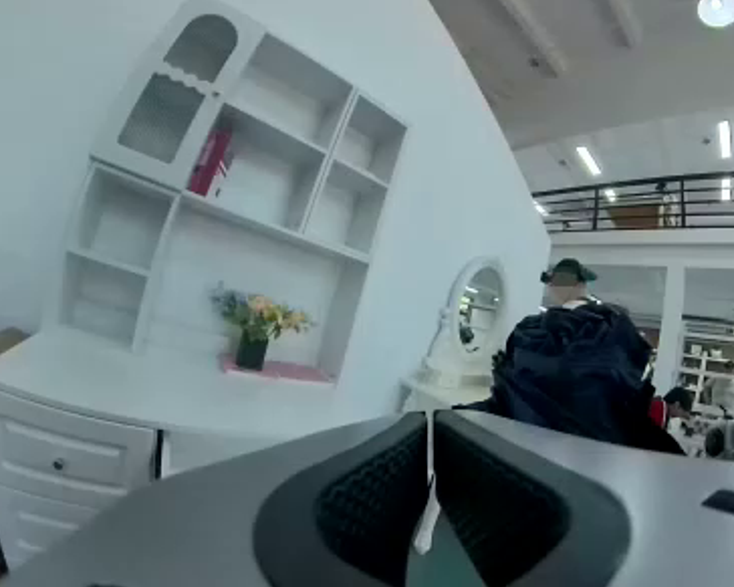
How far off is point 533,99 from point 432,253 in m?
5.169

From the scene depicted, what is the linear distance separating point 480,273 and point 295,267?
1.241 meters

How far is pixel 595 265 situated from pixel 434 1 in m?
5.074

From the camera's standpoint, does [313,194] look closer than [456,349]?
Yes

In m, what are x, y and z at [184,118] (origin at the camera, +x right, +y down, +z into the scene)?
(-0.576, -0.517, 0.800)

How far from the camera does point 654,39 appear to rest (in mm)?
2679

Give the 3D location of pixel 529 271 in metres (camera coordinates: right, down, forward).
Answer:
(1.348, -0.174, 2.297)

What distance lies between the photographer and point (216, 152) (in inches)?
36.58

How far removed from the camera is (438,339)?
1.757 meters

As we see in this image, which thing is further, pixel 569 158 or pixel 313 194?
pixel 569 158

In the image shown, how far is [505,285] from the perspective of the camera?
6.540ft

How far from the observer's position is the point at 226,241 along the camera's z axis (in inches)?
44.46

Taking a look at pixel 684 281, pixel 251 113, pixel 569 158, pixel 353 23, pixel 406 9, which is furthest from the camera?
pixel 569 158

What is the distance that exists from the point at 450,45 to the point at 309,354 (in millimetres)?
2074

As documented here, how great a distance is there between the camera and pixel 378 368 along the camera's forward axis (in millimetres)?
1573

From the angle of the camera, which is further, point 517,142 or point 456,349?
point 517,142

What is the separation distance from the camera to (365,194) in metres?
1.333

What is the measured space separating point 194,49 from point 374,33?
3.243ft

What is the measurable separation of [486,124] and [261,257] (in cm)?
176.2

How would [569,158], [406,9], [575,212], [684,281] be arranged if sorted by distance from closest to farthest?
[406,9]
[684,281]
[575,212]
[569,158]

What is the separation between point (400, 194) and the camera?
59.81 inches

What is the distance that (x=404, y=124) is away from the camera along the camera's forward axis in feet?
3.922

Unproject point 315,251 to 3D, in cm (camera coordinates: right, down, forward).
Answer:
(-21.2, -17.2, 124.7)
